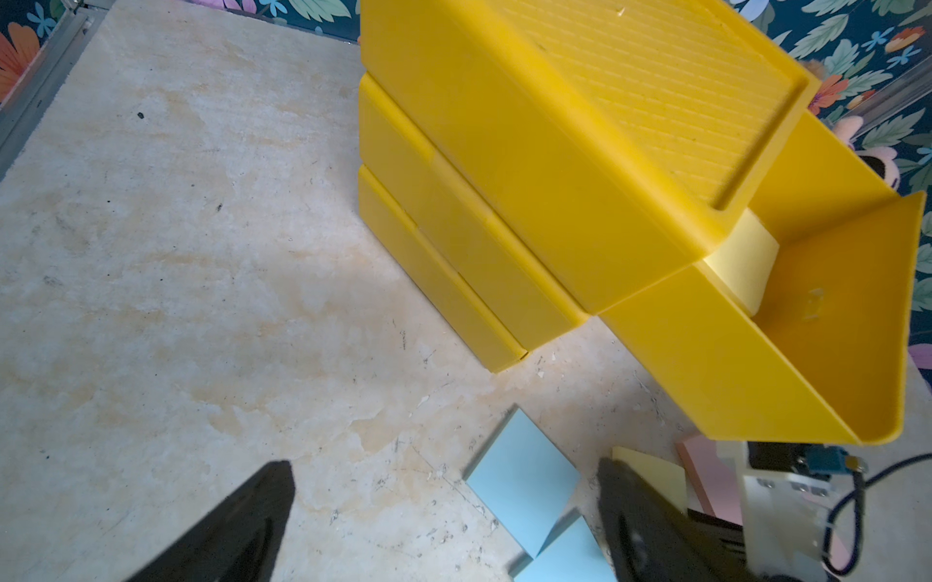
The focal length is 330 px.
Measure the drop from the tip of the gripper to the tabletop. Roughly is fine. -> The tool tip's height over the tabletop is 19 centimetres.
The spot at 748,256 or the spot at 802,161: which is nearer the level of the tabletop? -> Of the spot at 748,256 and the spot at 802,161, the spot at 748,256 is lower.
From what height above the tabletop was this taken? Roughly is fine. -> The camera is 30 centimetres above the tabletop.
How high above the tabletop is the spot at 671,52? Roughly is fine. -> Measured up from the tabletop, the spot at 671,52 is at 22 centimetres.
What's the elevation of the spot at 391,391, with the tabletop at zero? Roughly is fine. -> Measured up from the tabletop, the spot at 391,391 is at 0 centimetres.
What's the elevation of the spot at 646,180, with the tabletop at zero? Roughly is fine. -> The spot at 646,180 is 22 centimetres above the tabletop.
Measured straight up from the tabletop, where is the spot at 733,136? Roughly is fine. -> Measured up from the tabletop, the spot at 733,136 is at 22 centimetres.
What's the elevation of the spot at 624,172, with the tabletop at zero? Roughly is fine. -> Measured up from the tabletop, the spot at 624,172 is at 22 centimetres.
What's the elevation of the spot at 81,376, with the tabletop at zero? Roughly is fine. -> Measured up from the tabletop, the spot at 81,376 is at 0 centimetres.
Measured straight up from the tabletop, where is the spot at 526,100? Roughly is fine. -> Relative to the tabletop, the height of the spot at 526,100 is 22 centimetres.
